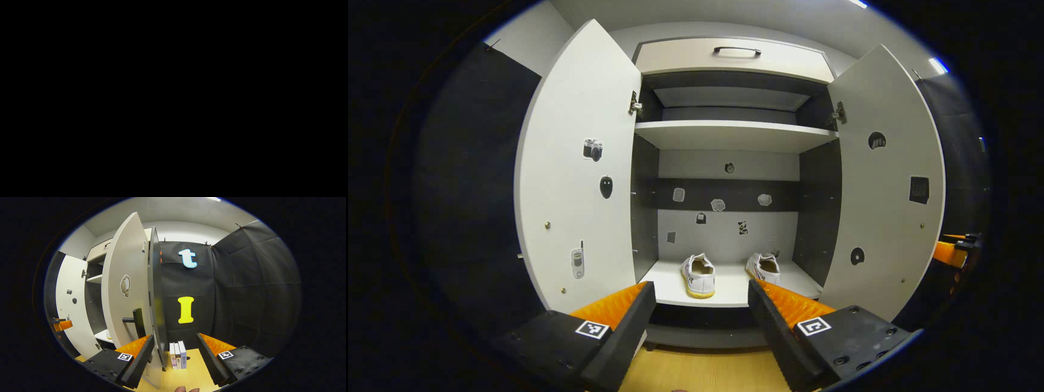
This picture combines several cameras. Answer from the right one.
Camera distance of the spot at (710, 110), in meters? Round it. approximately 0.61 meters
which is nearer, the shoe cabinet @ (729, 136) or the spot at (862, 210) the spot at (862, 210)
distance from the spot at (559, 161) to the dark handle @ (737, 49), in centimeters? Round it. approximately 50 centimeters
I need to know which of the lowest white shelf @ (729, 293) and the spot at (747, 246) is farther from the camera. the spot at (747, 246)
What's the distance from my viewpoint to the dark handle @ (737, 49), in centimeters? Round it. approximately 35 centimeters
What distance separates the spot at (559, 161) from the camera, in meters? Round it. approximately 0.18 meters
